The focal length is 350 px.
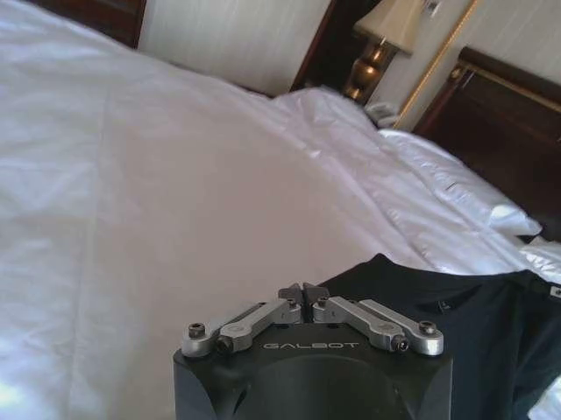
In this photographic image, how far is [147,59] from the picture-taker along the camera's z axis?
1.174m

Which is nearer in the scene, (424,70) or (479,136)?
(479,136)

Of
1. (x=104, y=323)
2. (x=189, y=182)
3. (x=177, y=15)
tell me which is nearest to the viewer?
(x=104, y=323)

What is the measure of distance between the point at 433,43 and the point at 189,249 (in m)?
2.261

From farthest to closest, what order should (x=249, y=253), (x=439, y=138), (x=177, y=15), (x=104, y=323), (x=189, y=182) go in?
(x=177, y=15)
(x=439, y=138)
(x=189, y=182)
(x=249, y=253)
(x=104, y=323)

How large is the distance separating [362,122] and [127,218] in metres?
1.166

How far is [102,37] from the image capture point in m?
1.149

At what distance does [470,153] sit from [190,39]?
7.960 ft

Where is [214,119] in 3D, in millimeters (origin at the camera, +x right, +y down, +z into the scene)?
(-199, -281, 1012)

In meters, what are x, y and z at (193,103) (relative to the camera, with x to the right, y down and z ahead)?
(-0.266, -0.335, 1.032)

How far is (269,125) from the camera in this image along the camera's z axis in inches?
47.72

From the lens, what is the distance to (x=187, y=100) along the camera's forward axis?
1.029 m

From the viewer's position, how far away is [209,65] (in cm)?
315.2

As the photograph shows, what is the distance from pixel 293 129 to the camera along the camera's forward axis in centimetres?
128.4

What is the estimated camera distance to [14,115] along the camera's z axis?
62.6cm

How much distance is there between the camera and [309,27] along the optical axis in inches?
128.18

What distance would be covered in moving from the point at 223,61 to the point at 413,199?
2734 mm

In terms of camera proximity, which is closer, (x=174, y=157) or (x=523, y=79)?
(x=174, y=157)

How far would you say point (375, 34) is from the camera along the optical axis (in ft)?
6.941

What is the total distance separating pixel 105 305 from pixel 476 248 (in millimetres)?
828

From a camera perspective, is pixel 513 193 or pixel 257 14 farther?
pixel 257 14

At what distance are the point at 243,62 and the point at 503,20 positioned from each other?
213.9 centimetres

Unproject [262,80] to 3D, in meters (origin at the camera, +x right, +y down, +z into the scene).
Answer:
(-0.195, -1.339, 3.430)
